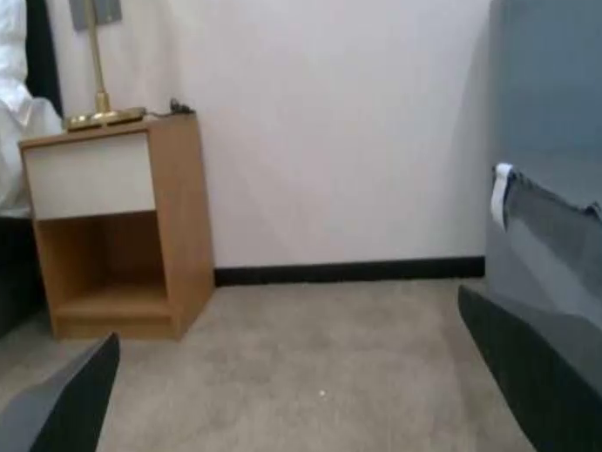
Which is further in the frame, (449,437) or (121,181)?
(121,181)

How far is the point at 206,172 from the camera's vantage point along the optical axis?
52.21 inches

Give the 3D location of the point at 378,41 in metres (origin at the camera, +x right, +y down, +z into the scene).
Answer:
(0.204, -0.372, 1.191)

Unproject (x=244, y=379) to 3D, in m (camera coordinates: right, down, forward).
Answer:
(-0.125, 0.251, 0.920)

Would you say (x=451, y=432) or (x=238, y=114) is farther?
(x=238, y=114)

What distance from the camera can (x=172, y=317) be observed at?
1.082 meters

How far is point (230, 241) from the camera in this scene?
4.448ft

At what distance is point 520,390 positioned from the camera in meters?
0.109

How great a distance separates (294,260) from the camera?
52.63 inches

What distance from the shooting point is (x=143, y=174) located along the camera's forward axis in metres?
1.016

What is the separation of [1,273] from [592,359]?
1.411m

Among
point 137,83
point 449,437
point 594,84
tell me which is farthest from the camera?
point 137,83

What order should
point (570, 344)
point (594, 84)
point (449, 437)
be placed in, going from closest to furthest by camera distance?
point (570, 344) < point (449, 437) < point (594, 84)

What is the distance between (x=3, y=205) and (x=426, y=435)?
105.5 cm

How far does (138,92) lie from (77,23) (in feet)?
0.848

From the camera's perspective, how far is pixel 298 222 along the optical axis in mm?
1313

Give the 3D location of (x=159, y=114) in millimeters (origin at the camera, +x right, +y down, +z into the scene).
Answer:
(-443, -262, 1313)

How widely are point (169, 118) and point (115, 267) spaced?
1.697ft

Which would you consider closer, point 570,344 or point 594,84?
point 570,344

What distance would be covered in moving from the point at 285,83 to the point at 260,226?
1.083 ft

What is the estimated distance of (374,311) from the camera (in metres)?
1.144

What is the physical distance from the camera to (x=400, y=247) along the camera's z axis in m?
1.280

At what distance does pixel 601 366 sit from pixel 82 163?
113.1 centimetres
